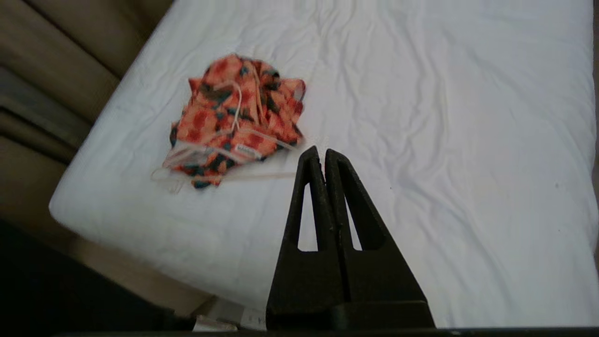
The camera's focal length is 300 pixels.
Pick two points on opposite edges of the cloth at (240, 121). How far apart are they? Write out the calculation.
True size ≈ 33.7 cm
Edges: (217, 185), (263, 61)
Apparent size = √((263 − 217)² + (185 − 61)²) = 132 px
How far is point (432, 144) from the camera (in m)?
0.624
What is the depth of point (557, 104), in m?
0.600
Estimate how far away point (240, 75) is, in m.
0.719
